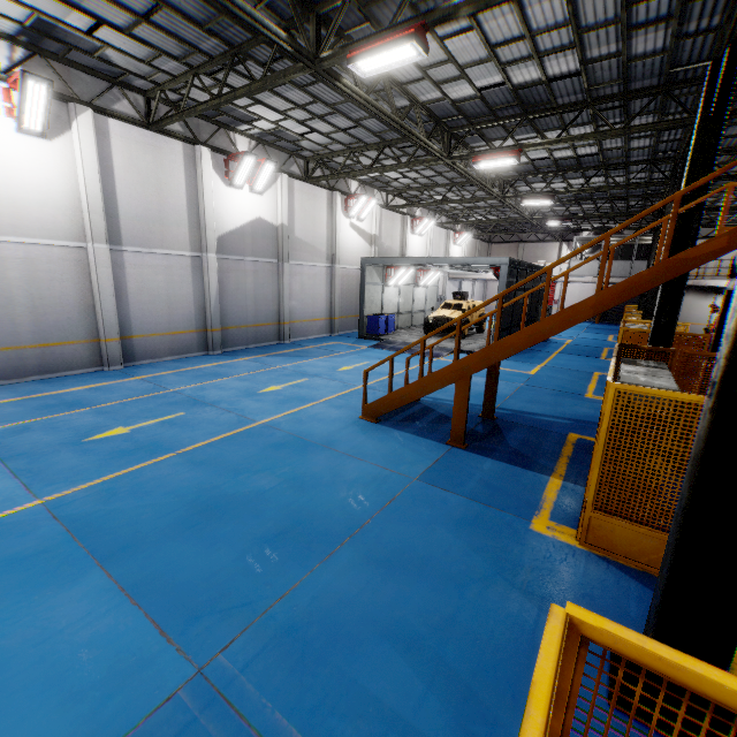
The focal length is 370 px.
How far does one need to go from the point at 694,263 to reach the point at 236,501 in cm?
748

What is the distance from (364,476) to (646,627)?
409 centimetres

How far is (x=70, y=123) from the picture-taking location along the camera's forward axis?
35.6 feet

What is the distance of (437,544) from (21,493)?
620 centimetres

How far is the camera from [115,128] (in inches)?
464

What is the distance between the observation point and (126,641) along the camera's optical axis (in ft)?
11.2

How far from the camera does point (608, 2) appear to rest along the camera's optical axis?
7.75 metres

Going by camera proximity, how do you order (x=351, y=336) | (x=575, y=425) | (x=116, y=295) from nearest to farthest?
(x=575, y=425), (x=116, y=295), (x=351, y=336)

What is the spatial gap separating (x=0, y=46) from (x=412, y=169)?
15.8 metres

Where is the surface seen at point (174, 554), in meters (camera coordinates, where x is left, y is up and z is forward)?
(2.36, -2.26, 4.48)

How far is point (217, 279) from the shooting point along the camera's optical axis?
15266mm

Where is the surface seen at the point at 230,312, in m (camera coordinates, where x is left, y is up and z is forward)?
(6.10, 2.47, 16.33)

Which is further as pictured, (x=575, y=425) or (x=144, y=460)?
(x=575, y=425)

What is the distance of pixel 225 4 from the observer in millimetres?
6559

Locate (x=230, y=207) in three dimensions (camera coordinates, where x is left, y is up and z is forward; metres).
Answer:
(5.79, 6.76, 15.51)

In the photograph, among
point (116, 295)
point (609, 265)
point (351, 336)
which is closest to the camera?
point (609, 265)

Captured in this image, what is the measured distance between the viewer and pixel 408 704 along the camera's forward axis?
2990 millimetres

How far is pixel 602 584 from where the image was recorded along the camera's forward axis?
4.28 meters

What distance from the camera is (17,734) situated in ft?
8.87

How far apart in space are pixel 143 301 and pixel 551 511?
556 inches

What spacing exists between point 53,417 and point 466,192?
24636mm

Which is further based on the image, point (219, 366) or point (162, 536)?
point (219, 366)
